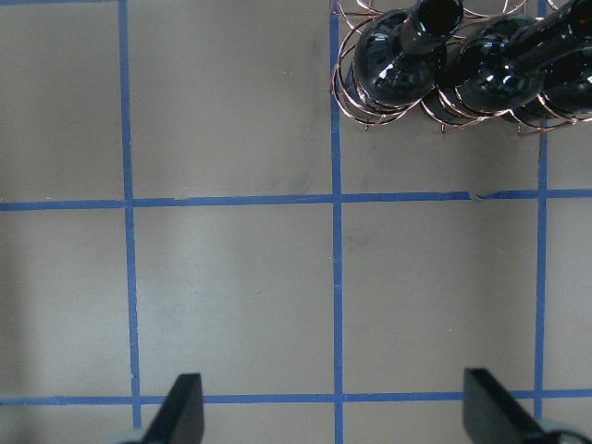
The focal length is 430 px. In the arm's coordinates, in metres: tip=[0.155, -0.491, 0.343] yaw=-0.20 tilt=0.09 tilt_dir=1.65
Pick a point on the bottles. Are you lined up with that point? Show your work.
Bottles: at (399, 64)
Going straight down, the gripper lands at: (317, 269)
Gap right in the picture: about 0.058 m
Gap up in the picture: about 0.170 m
Picture right, in the arm's axes = (cos(yaw), sin(yaw)) = (cos(-0.20), sin(-0.20)) = (0.980, -0.199)
Picture up, in the arm's axes = (-sin(yaw), cos(yaw)) = (0.199, 0.980)
Move = gap right * picture right + gap up * picture up = 0.058 * (0.980, -0.199) + 0.170 * (0.199, 0.980) = (0.091, 0.155) m
Goal = tip + move = (0.155, -0.491) + (0.091, 0.155) = (0.246, -0.336) m
Length of the move = sqrt(0.091^2 + 0.155^2) = 0.180 m
Lined up (within 0.02 m)? 0.180 >= 0.02, so no
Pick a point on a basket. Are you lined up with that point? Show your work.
Basket: at (347, 92)
Going straight down, the gripper lands at: (317, 269)
Gap right in the picture: about 0.031 m
Gap up in the picture: about 0.181 m
Picture right, in the arm's axes = (cos(yaw), sin(yaw)) = (cos(-0.20), sin(-0.20)) = (0.980, -0.199)
Picture up, in the arm's axes = (-sin(yaw), cos(yaw)) = (0.199, 0.980)
Move = gap right * picture right + gap up * picture up = 0.031 * (0.980, -0.199) + 0.181 * (0.199, 0.980) = (0.066, 0.171) m
Goal = tip + move = (0.155, -0.491) + (0.066, 0.171) = (0.221, -0.320) m
Length of the move = sqrt(0.066^2 + 0.171^2) = 0.183 m
Lined up (within 0.02 m)? 0.183 >= 0.02, so no
